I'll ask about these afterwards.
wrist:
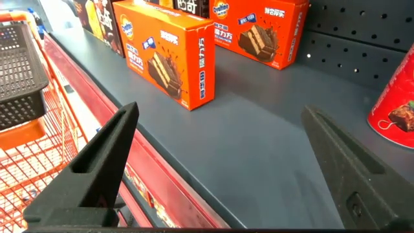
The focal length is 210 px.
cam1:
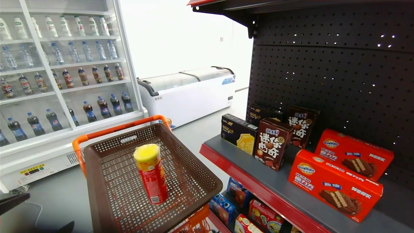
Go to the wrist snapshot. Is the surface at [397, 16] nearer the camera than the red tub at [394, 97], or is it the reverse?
the red tub at [394, 97]
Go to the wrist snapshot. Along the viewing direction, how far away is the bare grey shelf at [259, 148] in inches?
8.8 inches
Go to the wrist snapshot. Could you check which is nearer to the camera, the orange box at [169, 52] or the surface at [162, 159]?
the surface at [162, 159]
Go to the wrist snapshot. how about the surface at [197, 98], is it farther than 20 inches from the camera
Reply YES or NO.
NO
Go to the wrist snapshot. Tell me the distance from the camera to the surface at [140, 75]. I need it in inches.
13.0 inches
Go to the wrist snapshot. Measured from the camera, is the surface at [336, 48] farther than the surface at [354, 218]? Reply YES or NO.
YES
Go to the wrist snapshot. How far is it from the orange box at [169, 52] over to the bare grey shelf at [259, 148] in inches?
5.6 inches
